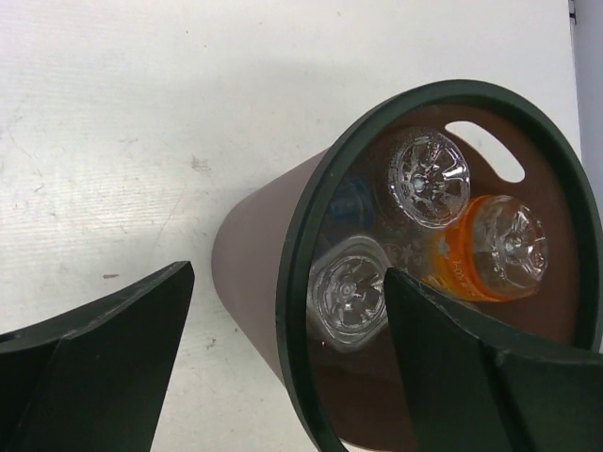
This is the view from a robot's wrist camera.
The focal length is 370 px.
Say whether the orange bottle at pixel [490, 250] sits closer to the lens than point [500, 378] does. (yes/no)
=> no
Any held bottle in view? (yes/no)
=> no
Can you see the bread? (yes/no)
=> no
